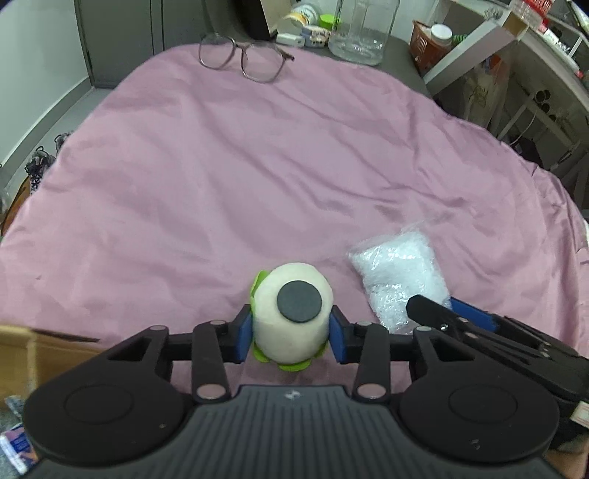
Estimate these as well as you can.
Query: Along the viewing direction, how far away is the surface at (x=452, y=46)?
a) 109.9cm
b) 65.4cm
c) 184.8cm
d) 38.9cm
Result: d
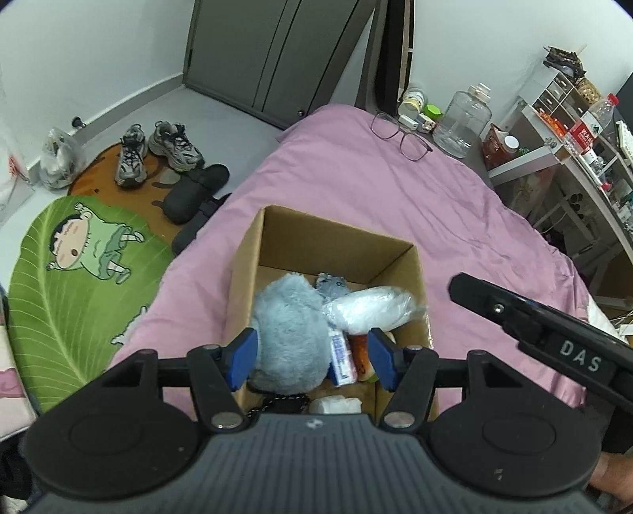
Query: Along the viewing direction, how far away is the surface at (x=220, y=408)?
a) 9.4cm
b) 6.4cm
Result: b
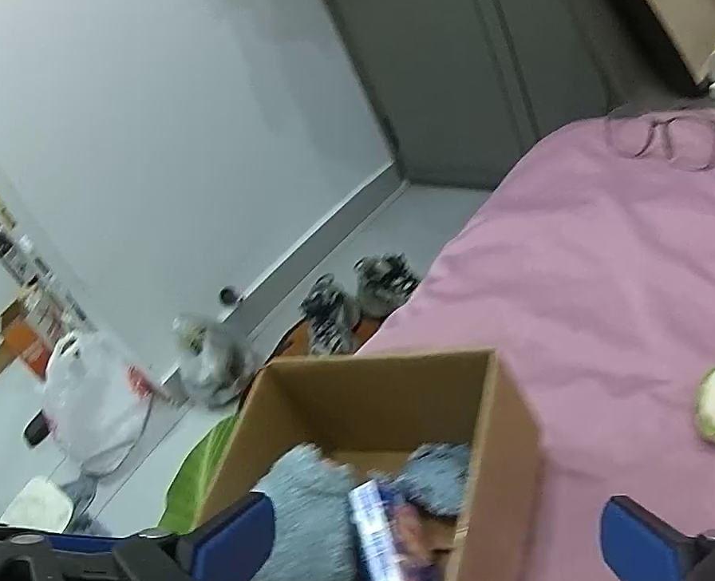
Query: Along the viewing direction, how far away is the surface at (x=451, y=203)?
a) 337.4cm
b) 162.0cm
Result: b
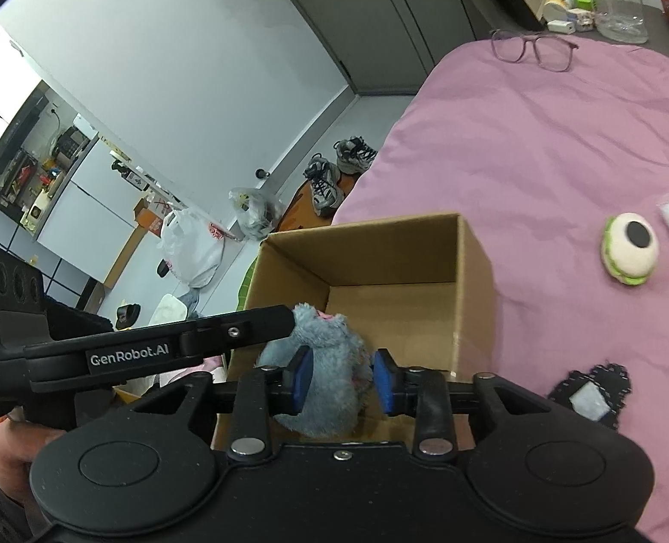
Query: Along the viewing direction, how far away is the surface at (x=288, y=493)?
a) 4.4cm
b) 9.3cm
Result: a
